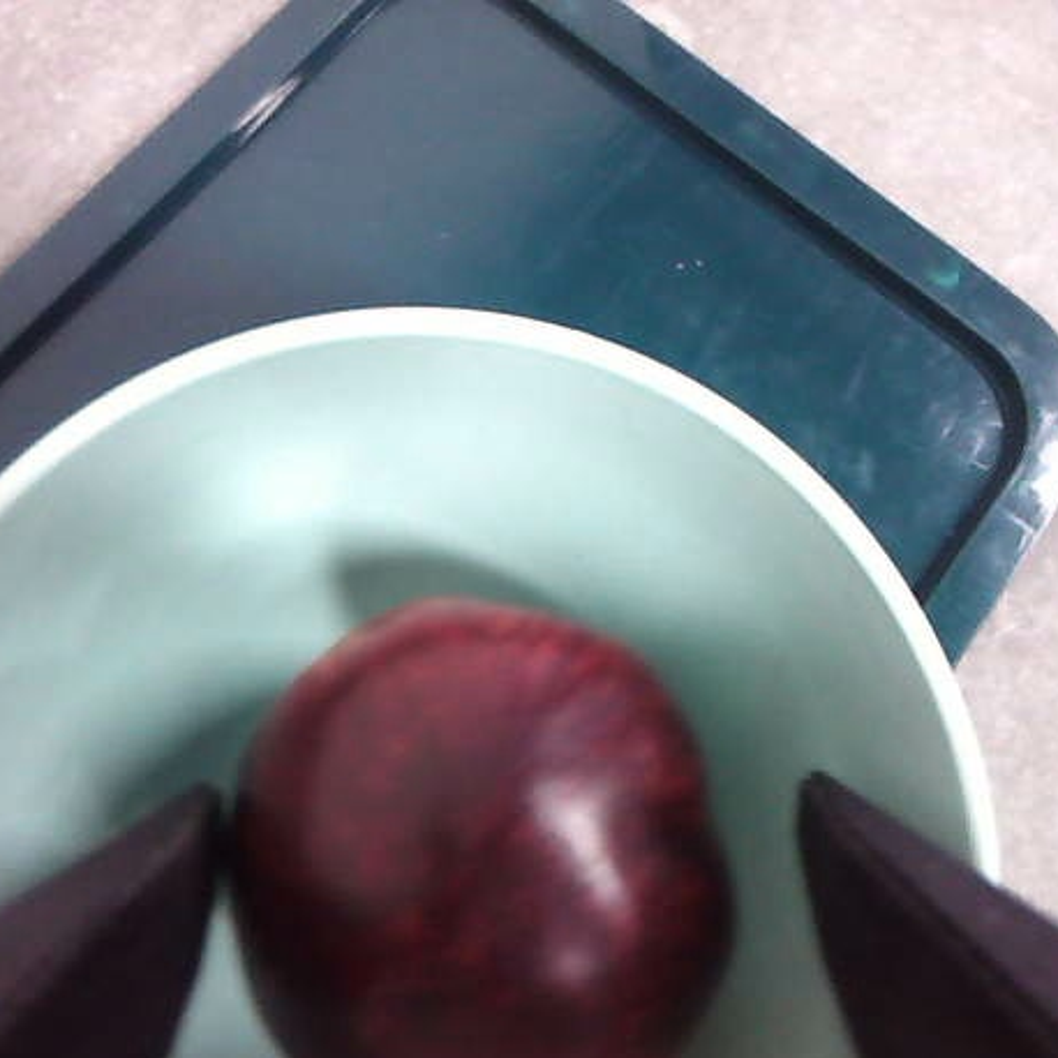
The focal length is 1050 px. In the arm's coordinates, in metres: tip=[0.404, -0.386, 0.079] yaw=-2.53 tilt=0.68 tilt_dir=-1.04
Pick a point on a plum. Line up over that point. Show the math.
Plum: pixel (483, 855)
Going straight down, the gripper lands at: (522, 807)
Gap right in the image ≈ -0.005 m
Gap up in the image ≈ -0.006 m
Image right, in the arm's axes = (cos(yaw), sin(yaw)) = (cos(-2.53), sin(-2.53)) = (-0.819, -0.574)
Image up, in the arm's axes = (-sin(yaw), cos(yaw)) = (0.574, -0.819)
Move = gap right * image right + gap up * image up = -0.005 * (-0.819, -0.574) + (-0.006) * (0.574, -0.819) = (0.001, 0.008) m
New position = tip + move = (0.404, -0.386) + (0.001, 0.008) = (0.405, -0.378) m
Distance to move = sqrt(0.001^2 + 0.008^2) = 0.008 m
Lined up already (within 0.02 m)? 0.008 < 0.02, so yes
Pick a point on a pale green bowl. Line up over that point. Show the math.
Pale green bowl: pixel (449, 460)
Going straight down, the gripper lands at: (522, 807)
Gap right in the image ≈ -0.009 m
Gap up in the image ≈ 0.048 m
Image right, in the arm's axes = (cos(yaw), sin(yaw)) = (cos(-2.53), sin(-2.53)) = (-0.819, -0.574)
Image up, in the arm's axes = (-sin(yaw), cos(yaw)) = (0.574, -0.819)
Move = gap right * image right + gap up * image up = -0.009 * (-0.819, -0.574) + 0.048 * (0.574, -0.819) = (0.035, -0.034) m
New position = tip + move = (0.404, -0.386) + (0.035, -0.034) = (0.439, -0.420) m
Distance to move = sqrt(0.035^2 + (-0.034)^2) = 0.049 m
Lined up already (within 0.02 m)? 0.049 >= 0.02, so no
